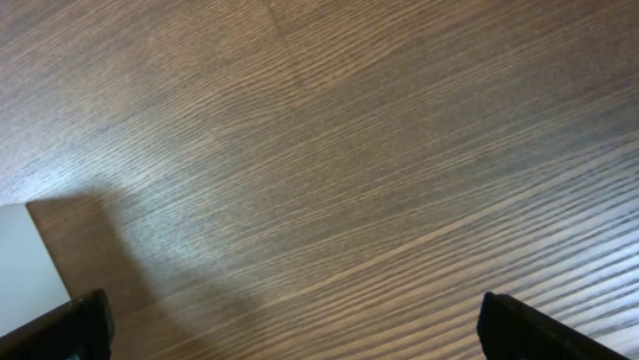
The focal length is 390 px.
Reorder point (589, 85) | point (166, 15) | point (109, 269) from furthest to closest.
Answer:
point (109, 269), point (166, 15), point (589, 85)

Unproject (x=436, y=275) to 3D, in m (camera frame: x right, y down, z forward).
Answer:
(0.079, 0.064, 0.265)

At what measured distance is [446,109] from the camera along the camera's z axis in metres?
0.256

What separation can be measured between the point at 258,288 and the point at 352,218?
0.086 metres

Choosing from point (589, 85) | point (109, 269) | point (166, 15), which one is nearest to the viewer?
point (589, 85)

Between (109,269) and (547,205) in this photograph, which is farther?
(109,269)

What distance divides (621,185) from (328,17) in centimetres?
21.7

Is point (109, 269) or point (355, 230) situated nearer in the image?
point (355, 230)

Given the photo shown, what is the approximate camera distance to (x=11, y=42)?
0.949 feet

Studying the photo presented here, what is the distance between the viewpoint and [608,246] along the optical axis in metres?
0.251

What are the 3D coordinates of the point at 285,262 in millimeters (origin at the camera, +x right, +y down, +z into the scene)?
(-24, 59, 277)

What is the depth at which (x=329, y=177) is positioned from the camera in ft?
0.880

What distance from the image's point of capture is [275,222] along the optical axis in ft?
0.903

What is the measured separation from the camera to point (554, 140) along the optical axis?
0.818 feet

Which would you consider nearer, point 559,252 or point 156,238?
point 559,252

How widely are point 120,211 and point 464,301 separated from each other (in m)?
0.258

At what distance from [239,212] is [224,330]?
9.0cm

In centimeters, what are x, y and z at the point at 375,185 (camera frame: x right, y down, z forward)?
(3.8, 0.3, 26.5)

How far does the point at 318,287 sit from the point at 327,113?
123 millimetres

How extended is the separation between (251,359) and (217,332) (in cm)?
3.2

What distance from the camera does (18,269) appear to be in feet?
0.876

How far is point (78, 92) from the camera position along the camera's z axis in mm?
286

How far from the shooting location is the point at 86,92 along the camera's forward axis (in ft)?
0.934
